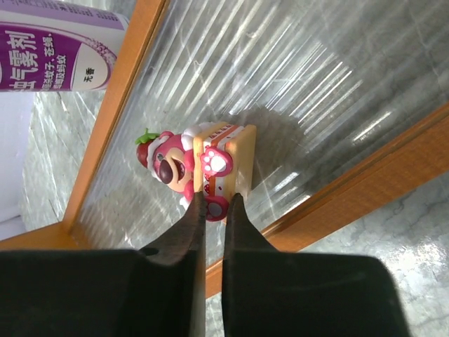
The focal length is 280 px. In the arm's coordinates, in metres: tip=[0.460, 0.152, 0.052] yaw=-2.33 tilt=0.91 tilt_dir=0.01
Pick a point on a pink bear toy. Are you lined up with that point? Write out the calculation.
Pink bear toy: at (186, 165)
Where the gripper would land, going straight down: (251, 188)
Error right in the image ~ -0.014 m
Error up in the image ~ 0.020 m
Image right, in the arm's axes = (cos(yaw), sin(yaw)) = (cos(-2.33), sin(-2.33)) = (-0.688, -0.725)
Image up, in the arm's axes = (-sin(yaw), cos(yaw)) = (0.725, -0.688)
Move = error right * image right + error up * image up = -0.014 * (-0.688, -0.725) + 0.020 * (0.725, -0.688) = (0.024, -0.004) m
New position = tip + move = (0.460, 0.152) + (0.024, -0.004) = (0.484, 0.148) m
Length of the move = sqrt(0.024**2 + (-0.004)**2) = 0.024 m
Lined up (within 0.02 m)? 0.024 >= 0.02, so no
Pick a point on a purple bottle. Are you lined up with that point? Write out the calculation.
Purple bottle: at (59, 59)
Where the gripper would land, going straight down: (251, 188)
Error right in the image ~ -0.127 m
Error up in the image ~ 0.079 m
Image right, in the arm's axes = (cos(yaw), sin(yaw)) = (cos(-2.33), sin(-2.33)) = (-0.688, -0.725)
Image up, in the arm's axes = (-sin(yaw), cos(yaw)) = (0.725, -0.688)
Move = error right * image right + error up * image up = -0.127 * (-0.688, -0.725) + 0.079 * (0.725, -0.688) = (0.145, 0.038) m
New position = tip + move = (0.460, 0.152) + (0.145, 0.038) = (0.605, 0.190) m
Length of the move = sqrt(0.145**2 + 0.038**2) = 0.150 m
Lined up (within 0.02 m)? 0.150 >= 0.02, so no
